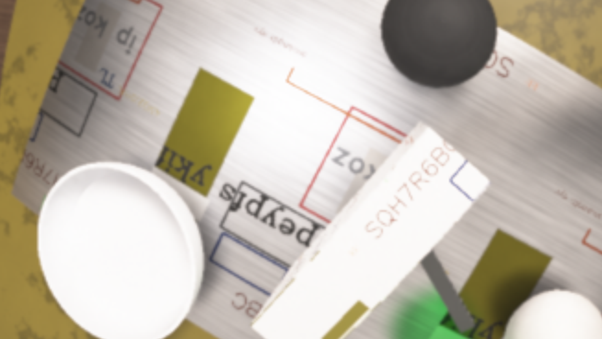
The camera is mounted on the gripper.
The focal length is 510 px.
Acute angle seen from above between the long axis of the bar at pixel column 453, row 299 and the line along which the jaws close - 60 degrees
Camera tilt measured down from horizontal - 77 degrees
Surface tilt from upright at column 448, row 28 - 81 degrees
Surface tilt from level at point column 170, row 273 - 0 degrees
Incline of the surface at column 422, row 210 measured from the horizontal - 0 degrees
